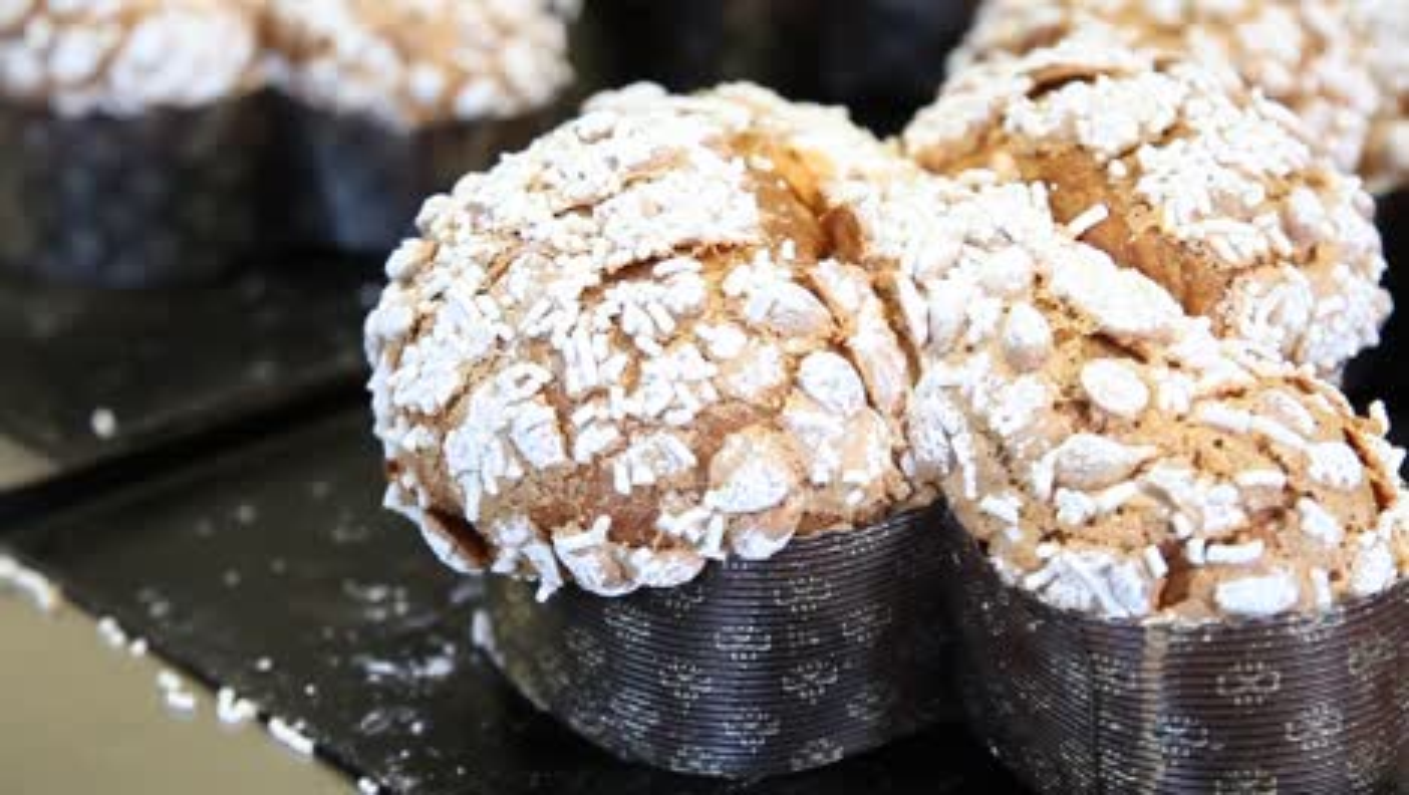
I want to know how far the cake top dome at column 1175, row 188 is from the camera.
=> Approx. 837 mm.
